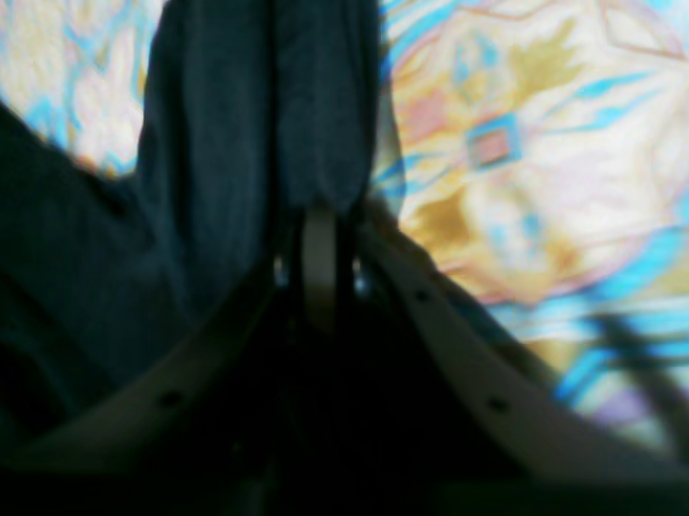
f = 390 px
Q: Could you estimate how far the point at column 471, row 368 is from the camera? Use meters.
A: 0.065
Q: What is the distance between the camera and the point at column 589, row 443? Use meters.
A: 0.053
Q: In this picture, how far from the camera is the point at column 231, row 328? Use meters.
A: 0.073
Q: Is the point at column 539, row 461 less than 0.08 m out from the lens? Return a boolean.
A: True
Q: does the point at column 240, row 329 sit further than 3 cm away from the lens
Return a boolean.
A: True
